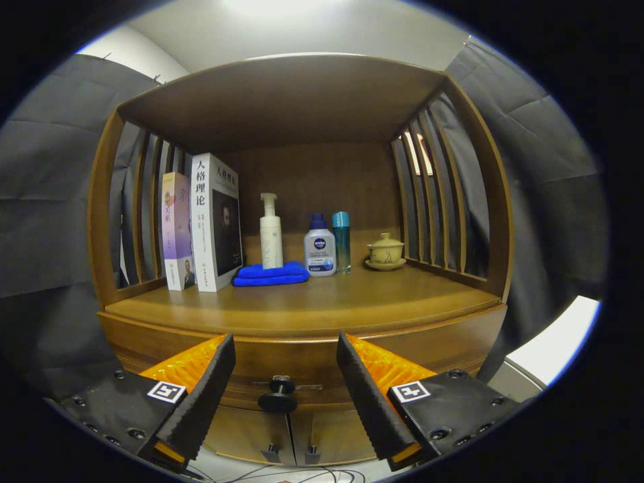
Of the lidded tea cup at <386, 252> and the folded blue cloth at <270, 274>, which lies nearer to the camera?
the folded blue cloth
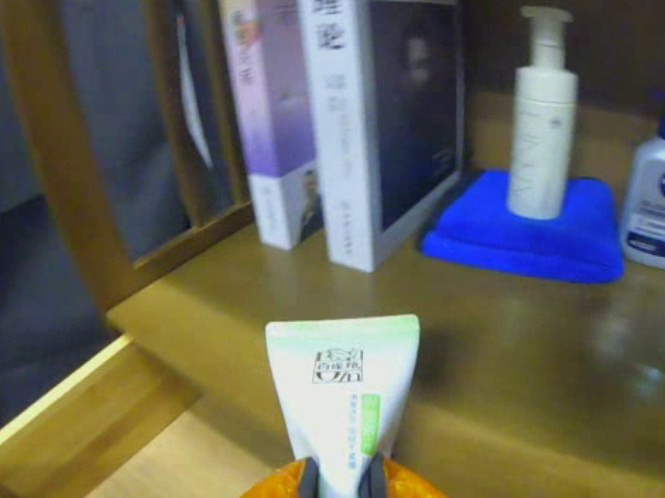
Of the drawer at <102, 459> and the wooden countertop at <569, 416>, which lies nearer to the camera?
the wooden countertop
